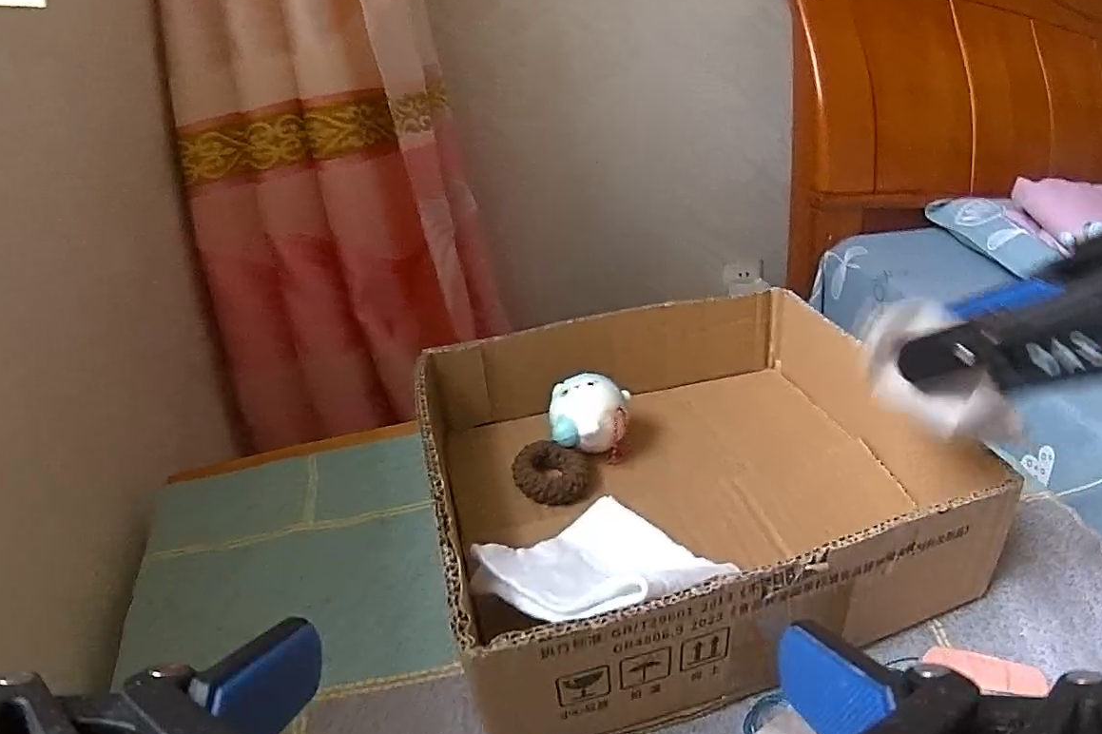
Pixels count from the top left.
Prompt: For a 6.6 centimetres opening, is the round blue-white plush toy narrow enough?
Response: Yes.

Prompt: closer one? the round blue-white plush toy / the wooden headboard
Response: round blue-white plush toy

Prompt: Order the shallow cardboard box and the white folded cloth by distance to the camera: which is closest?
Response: shallow cardboard box

